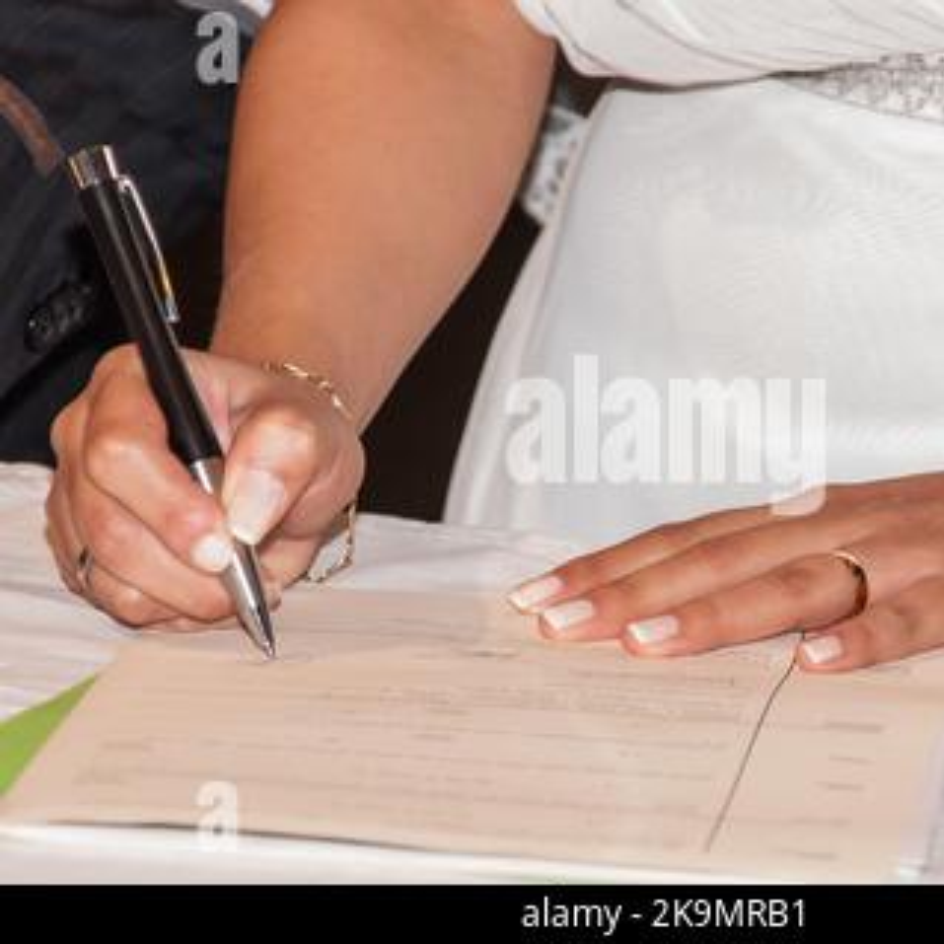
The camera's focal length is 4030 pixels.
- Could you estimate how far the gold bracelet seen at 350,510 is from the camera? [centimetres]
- Depth: 106.8 centimetres.
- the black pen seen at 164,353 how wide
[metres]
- Roughly 0.009 metres.
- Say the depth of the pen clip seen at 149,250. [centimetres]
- Its depth is about 100.2 centimetres.
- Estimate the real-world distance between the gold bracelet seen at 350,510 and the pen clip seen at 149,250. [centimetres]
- I get 10.3 centimetres.
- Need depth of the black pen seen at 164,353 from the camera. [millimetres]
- The camera is 996 millimetres from the black pen seen at 164,353.
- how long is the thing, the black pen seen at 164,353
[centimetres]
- I make the black pen seen at 164,353 about 13.1 centimetres.
